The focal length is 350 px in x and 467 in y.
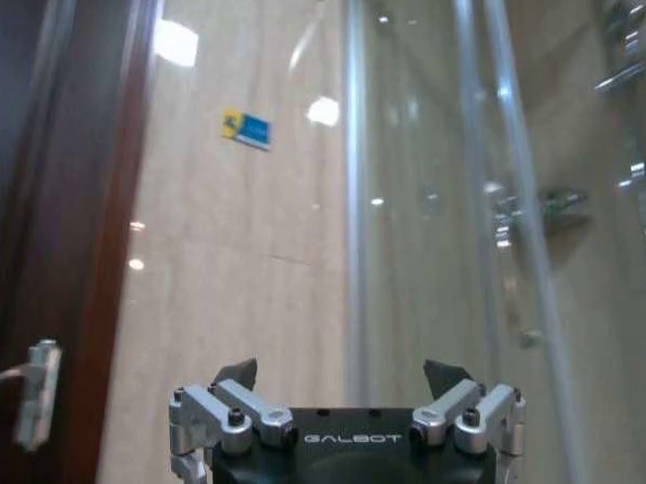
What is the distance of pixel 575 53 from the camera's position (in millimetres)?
1391

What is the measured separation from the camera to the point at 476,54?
2.274 feet

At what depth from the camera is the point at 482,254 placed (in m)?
0.609

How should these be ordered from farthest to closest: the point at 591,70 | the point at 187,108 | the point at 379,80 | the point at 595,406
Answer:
the point at 591,70
the point at 595,406
the point at 379,80
the point at 187,108

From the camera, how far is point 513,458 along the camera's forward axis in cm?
14.6

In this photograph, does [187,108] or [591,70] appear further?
[591,70]

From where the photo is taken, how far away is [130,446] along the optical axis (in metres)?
0.624

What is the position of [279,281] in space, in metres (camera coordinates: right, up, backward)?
(-0.105, -0.070, -0.844)

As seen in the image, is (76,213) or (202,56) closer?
(76,213)

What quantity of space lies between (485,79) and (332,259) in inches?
18.56

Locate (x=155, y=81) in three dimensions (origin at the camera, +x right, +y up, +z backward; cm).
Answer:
(-38.7, 27.9, -81.2)

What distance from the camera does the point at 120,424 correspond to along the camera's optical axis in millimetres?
623

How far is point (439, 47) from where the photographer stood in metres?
0.794

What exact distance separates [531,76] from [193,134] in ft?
4.826

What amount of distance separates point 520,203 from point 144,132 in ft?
2.456

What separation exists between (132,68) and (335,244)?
0.567m

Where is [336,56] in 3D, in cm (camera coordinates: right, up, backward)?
(4.2, 44.2, -112.0)

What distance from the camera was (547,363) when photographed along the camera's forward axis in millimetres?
516

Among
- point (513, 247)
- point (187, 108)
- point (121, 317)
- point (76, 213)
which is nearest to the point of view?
point (513, 247)

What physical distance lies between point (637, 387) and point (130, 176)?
58.58 inches

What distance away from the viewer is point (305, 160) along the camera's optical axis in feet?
3.173

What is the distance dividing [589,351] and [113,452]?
56.61 inches

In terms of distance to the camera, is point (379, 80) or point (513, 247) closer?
point (513, 247)
